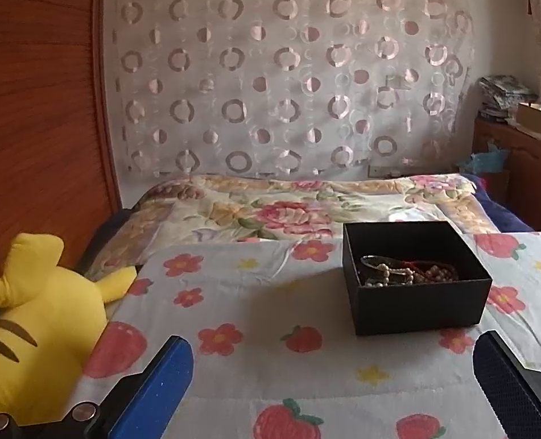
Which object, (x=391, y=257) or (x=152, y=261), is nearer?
(x=391, y=257)

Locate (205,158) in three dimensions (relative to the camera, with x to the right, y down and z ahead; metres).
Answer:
(-0.415, -0.383, 2.167)

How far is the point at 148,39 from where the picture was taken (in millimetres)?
1857

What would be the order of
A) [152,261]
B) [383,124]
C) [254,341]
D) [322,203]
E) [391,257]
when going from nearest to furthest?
[254,341] → [391,257] → [152,261] → [322,203] → [383,124]

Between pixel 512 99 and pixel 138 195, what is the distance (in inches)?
98.09

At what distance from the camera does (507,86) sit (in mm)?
1775

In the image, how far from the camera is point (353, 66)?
1.93m

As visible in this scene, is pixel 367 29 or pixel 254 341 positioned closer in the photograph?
pixel 254 341

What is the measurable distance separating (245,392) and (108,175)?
1190 millimetres

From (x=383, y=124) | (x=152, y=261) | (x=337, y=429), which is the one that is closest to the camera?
(x=337, y=429)

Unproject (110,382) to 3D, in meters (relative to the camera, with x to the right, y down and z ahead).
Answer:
(-0.148, 0.139, 0.264)

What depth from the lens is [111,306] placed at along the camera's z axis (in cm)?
66.9

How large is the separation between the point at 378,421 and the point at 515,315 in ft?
0.65

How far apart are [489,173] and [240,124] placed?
1493 mm

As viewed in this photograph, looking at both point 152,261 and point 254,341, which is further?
point 152,261

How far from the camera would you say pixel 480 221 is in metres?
1.07

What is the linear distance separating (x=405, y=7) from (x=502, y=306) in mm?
2073

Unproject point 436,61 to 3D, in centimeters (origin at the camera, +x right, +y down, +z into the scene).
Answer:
(99.3, -101.8, 185.5)

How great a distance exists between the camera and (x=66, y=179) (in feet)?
3.10

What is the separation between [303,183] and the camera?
1.49m

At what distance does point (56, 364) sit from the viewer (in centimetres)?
46.4

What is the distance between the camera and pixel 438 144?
207.3 cm

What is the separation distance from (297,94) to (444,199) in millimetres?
1144
